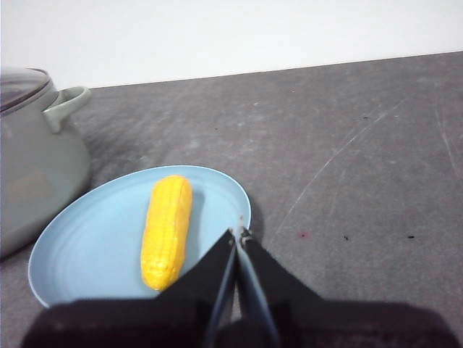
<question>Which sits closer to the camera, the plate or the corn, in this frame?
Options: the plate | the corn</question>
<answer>the corn</answer>
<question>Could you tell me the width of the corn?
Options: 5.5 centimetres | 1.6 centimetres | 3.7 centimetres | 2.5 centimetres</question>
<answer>3.7 centimetres</answer>
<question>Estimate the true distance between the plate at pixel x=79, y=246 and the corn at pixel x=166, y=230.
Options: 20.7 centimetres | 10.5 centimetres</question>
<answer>10.5 centimetres</answer>
